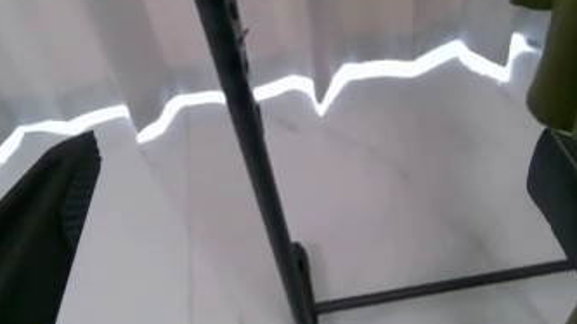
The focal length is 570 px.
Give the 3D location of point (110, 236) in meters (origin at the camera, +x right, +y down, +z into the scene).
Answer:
(-0.348, 0.146, 1.084)

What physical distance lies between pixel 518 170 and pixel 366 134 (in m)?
0.304

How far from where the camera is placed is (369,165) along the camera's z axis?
44.76 inches

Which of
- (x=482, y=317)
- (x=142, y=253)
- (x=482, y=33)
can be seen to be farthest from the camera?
(x=482, y=33)

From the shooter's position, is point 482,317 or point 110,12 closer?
point 482,317

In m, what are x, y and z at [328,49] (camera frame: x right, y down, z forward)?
(0.085, -0.243, 1.227)

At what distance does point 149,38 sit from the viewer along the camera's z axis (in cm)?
119.5

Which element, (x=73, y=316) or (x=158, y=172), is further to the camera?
(x=158, y=172)

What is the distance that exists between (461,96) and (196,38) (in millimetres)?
583

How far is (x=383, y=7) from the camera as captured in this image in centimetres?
121.0

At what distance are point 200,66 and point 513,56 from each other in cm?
70.4

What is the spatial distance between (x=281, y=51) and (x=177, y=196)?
39.4cm

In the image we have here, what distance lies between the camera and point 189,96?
1301 mm

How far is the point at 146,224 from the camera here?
109.3cm

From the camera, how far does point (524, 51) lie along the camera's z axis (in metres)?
1.289

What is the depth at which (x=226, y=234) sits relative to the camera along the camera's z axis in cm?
105.5

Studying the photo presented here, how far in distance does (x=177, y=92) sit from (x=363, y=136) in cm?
43.9

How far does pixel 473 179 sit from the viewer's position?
1.080m

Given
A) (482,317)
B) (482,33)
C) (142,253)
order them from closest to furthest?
(482,317)
(142,253)
(482,33)

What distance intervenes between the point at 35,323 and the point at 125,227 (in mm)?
990

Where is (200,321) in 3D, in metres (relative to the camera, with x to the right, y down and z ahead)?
(-0.149, 0.269, 0.940)

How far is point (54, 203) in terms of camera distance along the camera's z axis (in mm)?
160

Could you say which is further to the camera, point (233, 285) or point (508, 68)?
point (508, 68)
